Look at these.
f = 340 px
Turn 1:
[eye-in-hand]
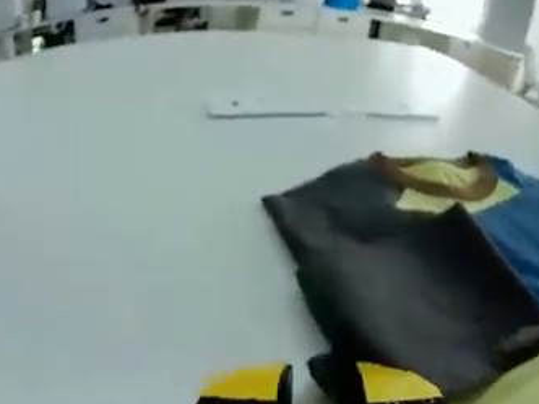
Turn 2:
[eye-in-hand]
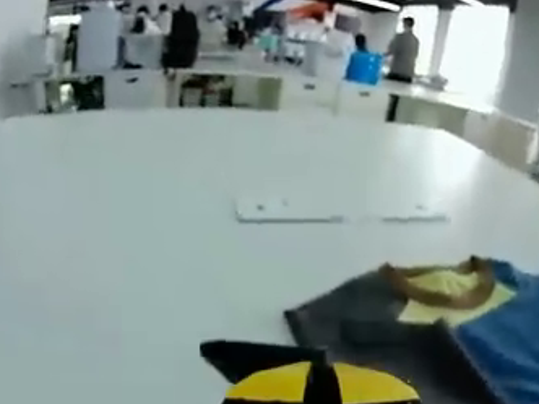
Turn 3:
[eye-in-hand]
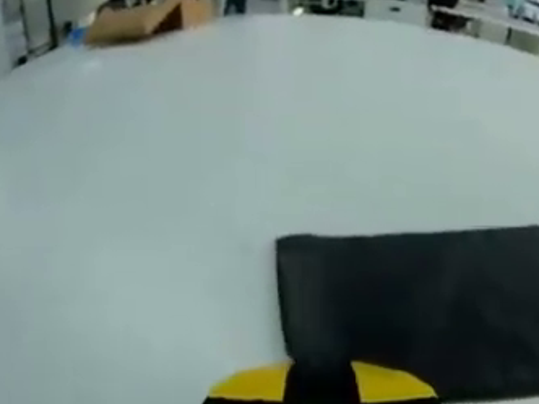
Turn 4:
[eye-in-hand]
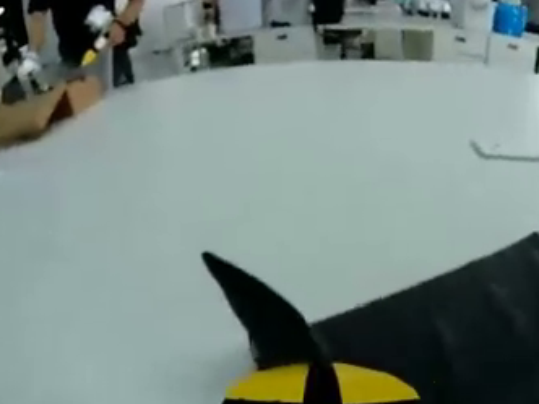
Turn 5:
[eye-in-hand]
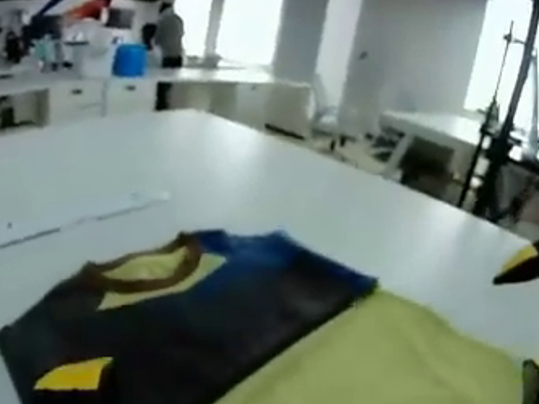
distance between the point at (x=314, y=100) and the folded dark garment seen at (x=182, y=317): 3.648 metres.
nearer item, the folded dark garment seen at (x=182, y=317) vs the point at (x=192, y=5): The folded dark garment seen at (x=182, y=317).
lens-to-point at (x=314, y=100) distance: 3.666 metres.
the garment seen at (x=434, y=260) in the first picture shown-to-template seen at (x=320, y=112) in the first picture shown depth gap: 0.193 metres.
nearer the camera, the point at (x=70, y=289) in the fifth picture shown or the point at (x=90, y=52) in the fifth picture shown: The point at (x=70, y=289) in the fifth picture shown.
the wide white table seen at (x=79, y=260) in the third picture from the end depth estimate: 0.189 metres.
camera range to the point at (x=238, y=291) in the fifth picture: 0.315 metres.
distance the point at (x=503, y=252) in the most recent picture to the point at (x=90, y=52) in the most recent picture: 2.455 metres.
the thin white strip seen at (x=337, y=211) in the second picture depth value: 0.430 metres.
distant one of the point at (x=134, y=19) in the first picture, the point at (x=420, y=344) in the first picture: The point at (x=134, y=19) in the first picture.
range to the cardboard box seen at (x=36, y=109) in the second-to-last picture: 0.748 metres.
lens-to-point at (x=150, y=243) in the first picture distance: 0.196 metres.
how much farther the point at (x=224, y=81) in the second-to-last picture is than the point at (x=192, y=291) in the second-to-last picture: 0.590 metres.
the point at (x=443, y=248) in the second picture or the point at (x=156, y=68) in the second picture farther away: The point at (x=156, y=68) in the second picture.
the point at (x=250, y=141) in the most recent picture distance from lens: 0.852 metres.
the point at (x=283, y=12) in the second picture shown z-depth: 5.446 metres.
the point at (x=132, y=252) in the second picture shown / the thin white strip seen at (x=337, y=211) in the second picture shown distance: 0.250 metres.
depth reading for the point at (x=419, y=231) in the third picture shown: 0.186 metres.
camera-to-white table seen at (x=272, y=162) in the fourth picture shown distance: 0.420 metres.
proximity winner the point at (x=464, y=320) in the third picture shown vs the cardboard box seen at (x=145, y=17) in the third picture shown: The point at (x=464, y=320) in the third picture shown.
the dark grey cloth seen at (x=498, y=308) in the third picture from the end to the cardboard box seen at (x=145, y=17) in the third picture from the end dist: 0.942 metres.
